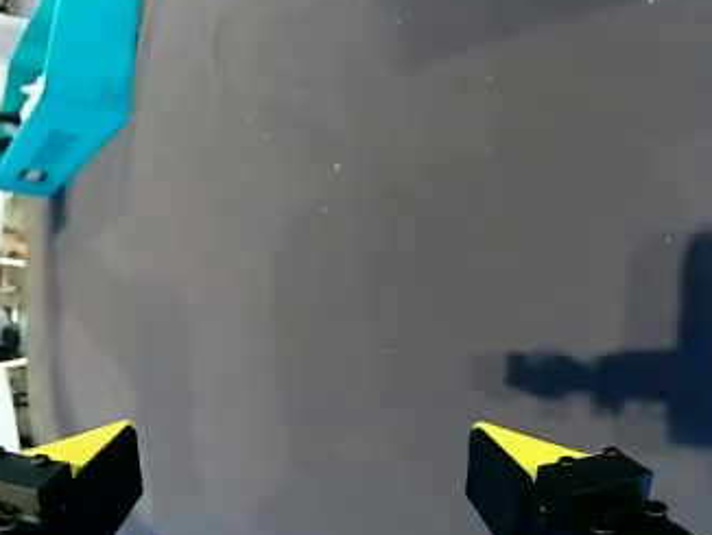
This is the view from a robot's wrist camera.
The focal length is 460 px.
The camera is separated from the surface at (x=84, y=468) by 0.079 m.
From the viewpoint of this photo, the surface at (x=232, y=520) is 0.397 m away.
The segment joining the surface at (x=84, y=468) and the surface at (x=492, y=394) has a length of 0.235 m.
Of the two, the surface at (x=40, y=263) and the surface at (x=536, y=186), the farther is the surface at (x=40, y=263).
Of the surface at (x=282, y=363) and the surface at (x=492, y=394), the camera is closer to the surface at (x=492, y=394).
